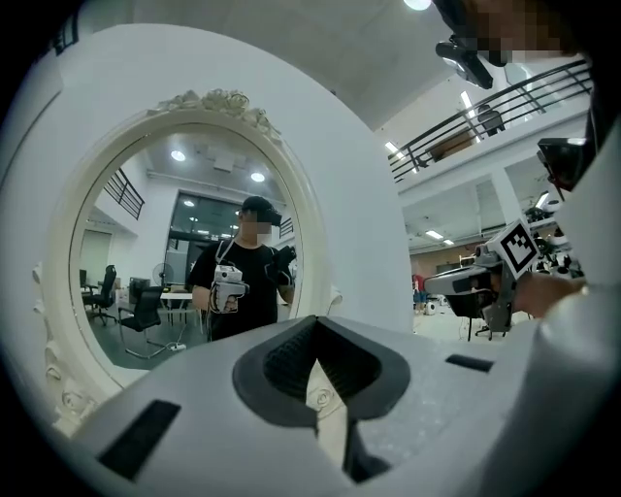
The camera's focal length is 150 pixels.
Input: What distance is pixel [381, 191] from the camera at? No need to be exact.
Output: 60 centimetres
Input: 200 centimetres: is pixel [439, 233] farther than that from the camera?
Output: yes
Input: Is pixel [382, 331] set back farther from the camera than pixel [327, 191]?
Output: no
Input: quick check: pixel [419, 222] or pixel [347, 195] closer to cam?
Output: pixel [347, 195]
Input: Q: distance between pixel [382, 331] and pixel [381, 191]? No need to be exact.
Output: 66 centimetres
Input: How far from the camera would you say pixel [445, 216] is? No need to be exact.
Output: 304 centimetres
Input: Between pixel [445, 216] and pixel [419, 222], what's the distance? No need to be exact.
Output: 73 centimetres
